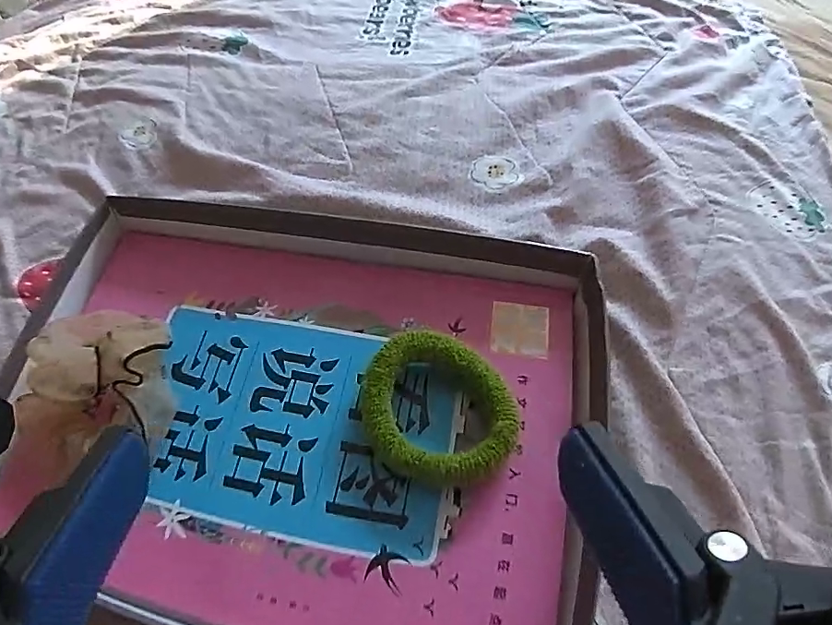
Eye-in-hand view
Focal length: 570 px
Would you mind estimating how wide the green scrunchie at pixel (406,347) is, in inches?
3.1 in
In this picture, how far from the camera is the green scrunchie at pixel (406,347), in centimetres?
27.6 cm
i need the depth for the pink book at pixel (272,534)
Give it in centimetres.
24.2 cm
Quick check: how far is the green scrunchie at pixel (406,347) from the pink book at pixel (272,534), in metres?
0.111 m
